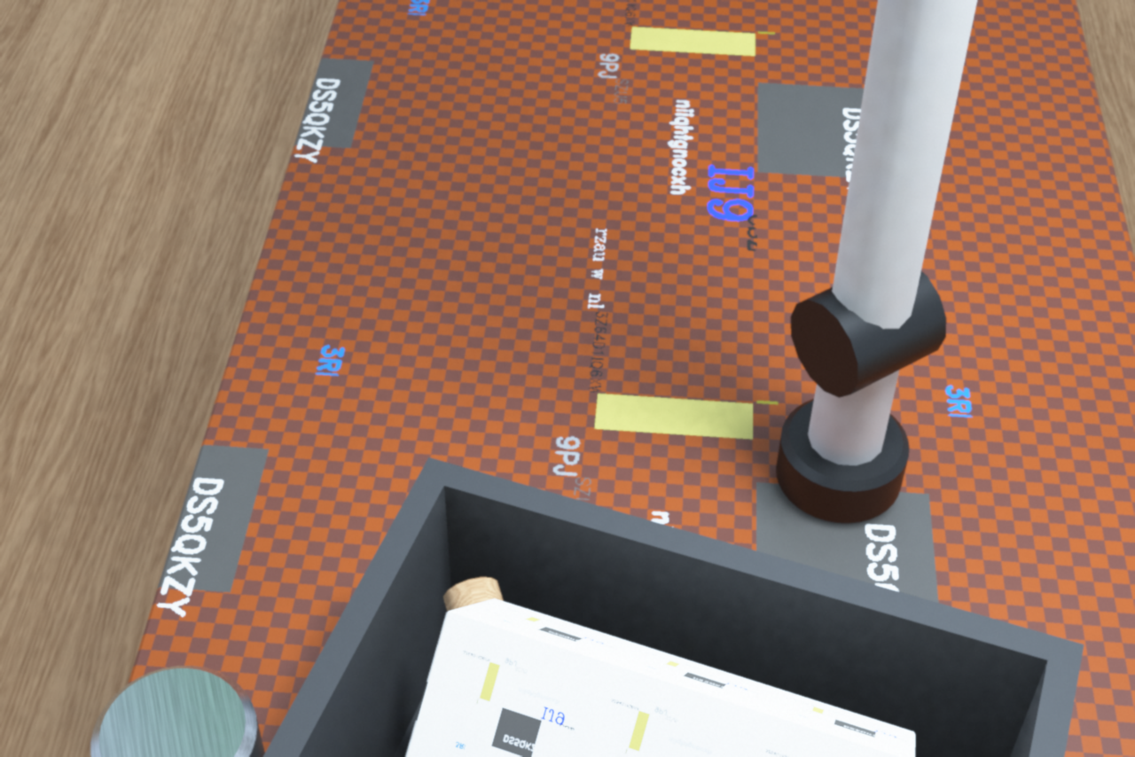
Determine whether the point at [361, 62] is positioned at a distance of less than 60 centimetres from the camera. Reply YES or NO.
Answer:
NO
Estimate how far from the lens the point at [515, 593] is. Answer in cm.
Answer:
79.8 centimetres
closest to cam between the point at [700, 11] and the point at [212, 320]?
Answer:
the point at [700, 11]
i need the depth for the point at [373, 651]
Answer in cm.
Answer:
72.0 centimetres
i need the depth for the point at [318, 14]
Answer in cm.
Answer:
257.3 centimetres
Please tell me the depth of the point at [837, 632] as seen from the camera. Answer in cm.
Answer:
73.2 centimetres
